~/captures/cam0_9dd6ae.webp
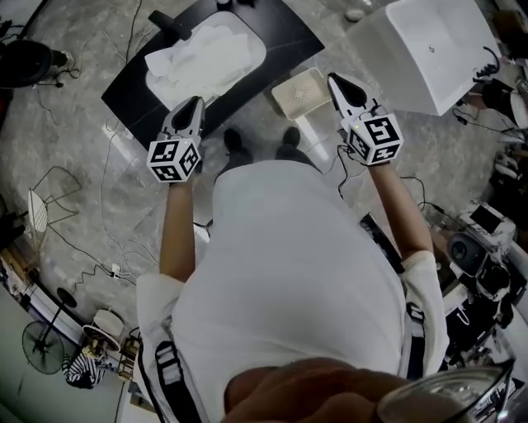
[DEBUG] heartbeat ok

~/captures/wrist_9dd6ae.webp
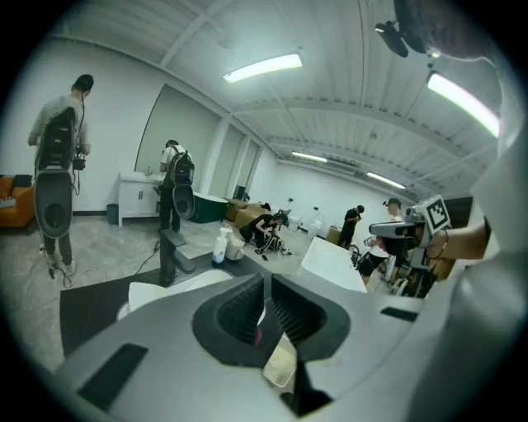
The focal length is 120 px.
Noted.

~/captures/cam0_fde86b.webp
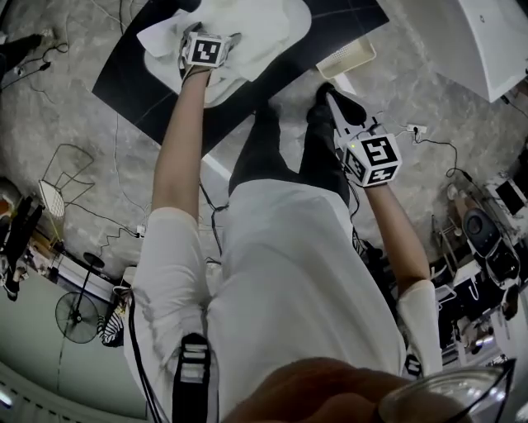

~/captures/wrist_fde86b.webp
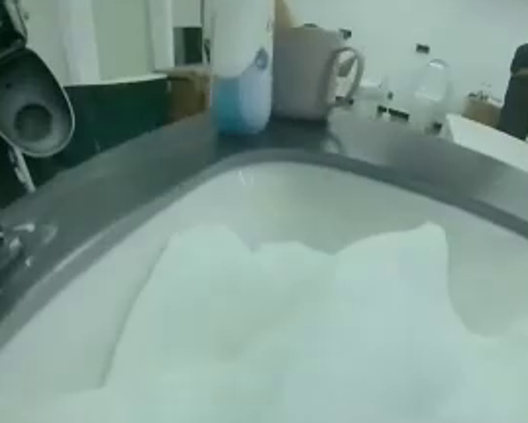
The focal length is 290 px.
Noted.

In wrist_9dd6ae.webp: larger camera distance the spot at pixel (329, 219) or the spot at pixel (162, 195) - The spot at pixel (329, 219).
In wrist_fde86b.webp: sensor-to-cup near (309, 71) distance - 0.3 m.
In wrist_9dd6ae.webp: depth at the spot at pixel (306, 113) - 2.1 m.
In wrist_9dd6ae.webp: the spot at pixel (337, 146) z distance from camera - 3.0 m.
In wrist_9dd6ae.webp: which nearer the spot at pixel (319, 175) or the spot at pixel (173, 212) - The spot at pixel (173, 212).
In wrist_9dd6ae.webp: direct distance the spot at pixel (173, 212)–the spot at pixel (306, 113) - 3.2 m.
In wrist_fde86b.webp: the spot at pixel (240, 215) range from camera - 0.2 m.
